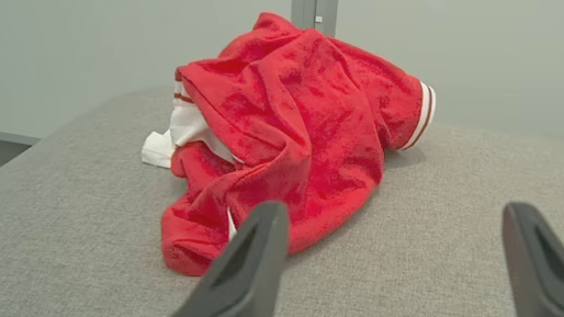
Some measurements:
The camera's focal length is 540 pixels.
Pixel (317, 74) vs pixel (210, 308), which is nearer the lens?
Pixel (210, 308).
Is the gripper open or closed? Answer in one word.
Open
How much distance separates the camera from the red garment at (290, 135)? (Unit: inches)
12 inches.
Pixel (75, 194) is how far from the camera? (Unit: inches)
15 inches.
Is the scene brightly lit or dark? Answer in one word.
Bright
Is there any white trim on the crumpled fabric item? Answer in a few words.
Yes, it has white trim.
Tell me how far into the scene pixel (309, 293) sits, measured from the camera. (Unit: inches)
12 inches.
